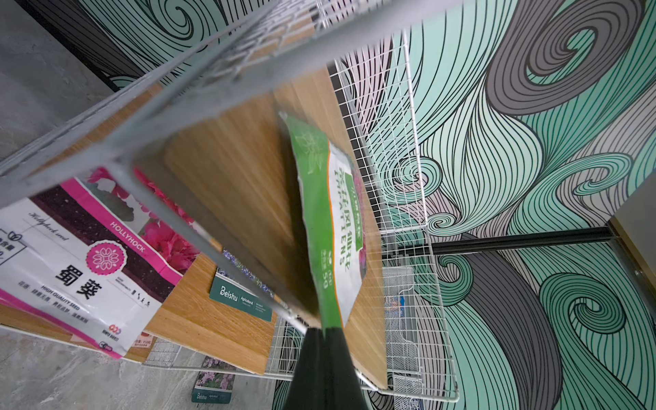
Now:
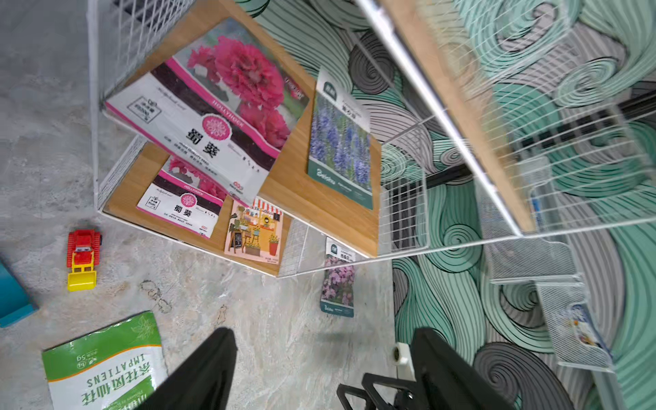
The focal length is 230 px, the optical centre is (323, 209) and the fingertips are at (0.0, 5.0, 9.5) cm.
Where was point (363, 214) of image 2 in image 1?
[259, 327]
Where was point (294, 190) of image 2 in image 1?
[188, 316]
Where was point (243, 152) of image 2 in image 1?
[134, 285]
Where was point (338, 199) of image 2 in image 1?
[237, 315]
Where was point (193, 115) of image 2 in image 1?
[77, 246]
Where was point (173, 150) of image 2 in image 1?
[27, 300]
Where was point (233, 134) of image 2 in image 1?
[127, 263]
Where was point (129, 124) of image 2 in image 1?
out of view
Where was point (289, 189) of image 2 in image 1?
[182, 316]
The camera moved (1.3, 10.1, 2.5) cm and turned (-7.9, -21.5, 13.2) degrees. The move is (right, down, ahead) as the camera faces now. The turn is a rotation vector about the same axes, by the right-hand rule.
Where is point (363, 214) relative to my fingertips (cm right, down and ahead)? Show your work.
Match in image 1: (259, 327)
Lens distortion: small, but non-square pixels can throw off triangulation
Depth by eye ≈ 30.7 cm
Right of the camera = (x − centre x) × depth / focal length = (363 − 323) × 30.7 / 230 = 5.3 cm
Down from the camera = (y − centre y) × depth / focal length = (214 − 209) × 30.7 / 230 = 0.7 cm
From the fingertips = (right, down, depth) − fingertips = (5.3, 0.7, 30.7) − (0.0, 5.0, 9.5) = (5.3, -4.3, 21.2) cm
Is that point where the fingertips would close? no
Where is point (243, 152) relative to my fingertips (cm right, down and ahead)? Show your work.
Match in image 1: (134, 285)
Lens distortion: small, but non-square pixels can throw off triangulation
Depth by eye ≈ 21.0 cm
Right of the camera ≈ -7.3 cm
Down from the camera ≈ -4.8 cm
From the fingertips = (right, down, depth) − fingertips = (-7.3, -4.8, 21.0) − (0.0, 5.0, 9.5) = (-7.3, -9.8, 11.5) cm
Is that point where the fingertips would close? no
